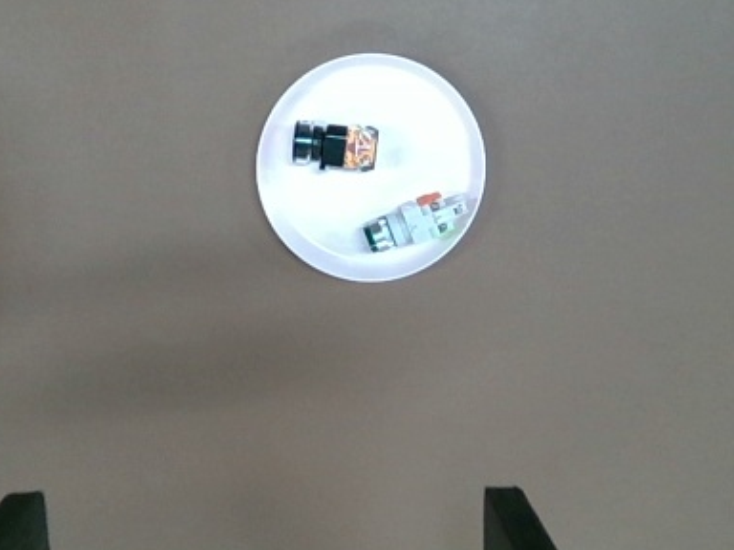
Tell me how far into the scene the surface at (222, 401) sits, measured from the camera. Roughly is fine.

The surface at (222, 401) lies at roughly 26 in from the camera.

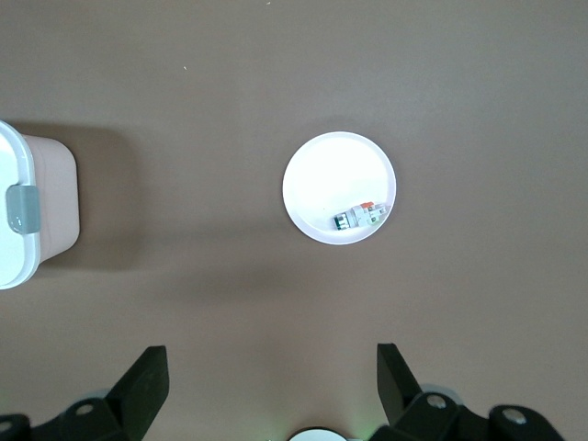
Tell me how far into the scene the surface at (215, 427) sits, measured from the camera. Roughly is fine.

The surface at (215, 427) lies at roughly 27 in from the camera.

